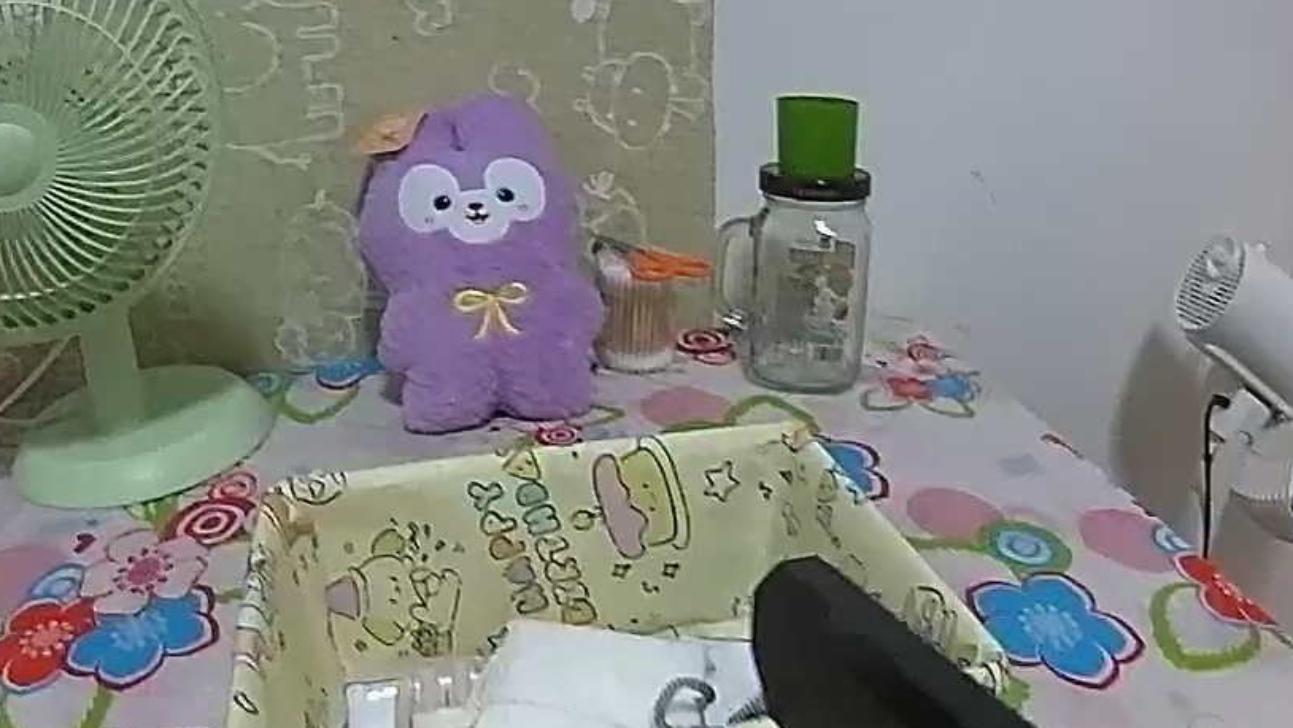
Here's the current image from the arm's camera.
<question>Which side of the purple plush toy, left or right from the camera's view, can a gripper come in from sideways with no risk of bumping the green desk fan?</question>
<answer>right</answer>
<question>A point one quarter of the way from the purple plush toy toward the green desk fan lies on which side of the purple plush toy, right or left?</question>
<answer>left</answer>
<question>Starting a slow downward pan at the top of the picture, which would a viewer see before the other: the green desk fan or the purple plush toy?</question>
<answer>the green desk fan</answer>
<question>If a background remover erased everything farther away than the nearer of the purple plush toy and the green desk fan, would the purple plush toy be erased?</question>
<answer>yes</answer>
